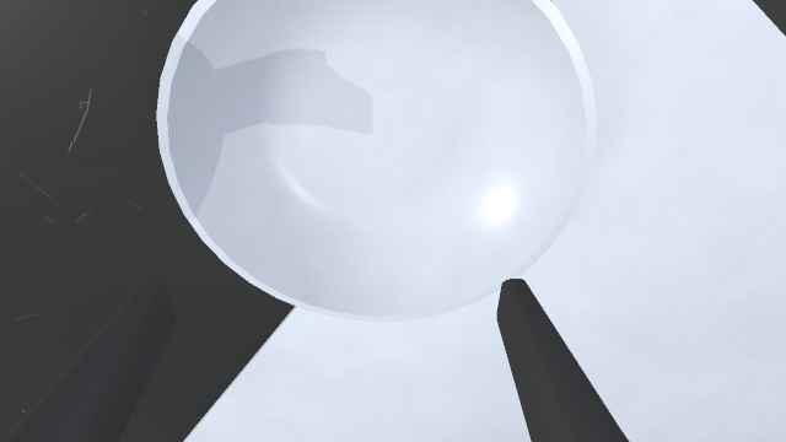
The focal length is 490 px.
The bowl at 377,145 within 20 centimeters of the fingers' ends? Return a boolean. true
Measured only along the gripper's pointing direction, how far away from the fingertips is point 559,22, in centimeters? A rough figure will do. 5 centimeters
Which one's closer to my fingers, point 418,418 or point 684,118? point 684,118
